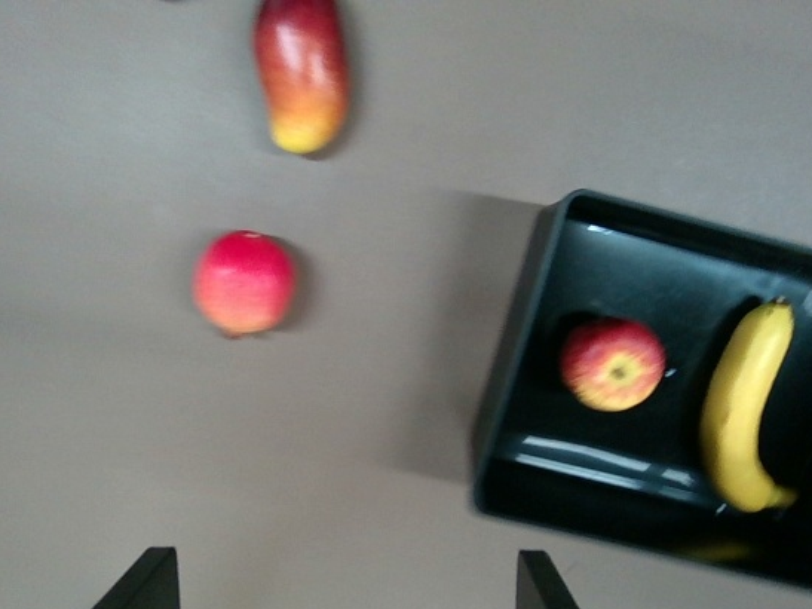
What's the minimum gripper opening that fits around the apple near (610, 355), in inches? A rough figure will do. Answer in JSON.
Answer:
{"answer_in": 3}
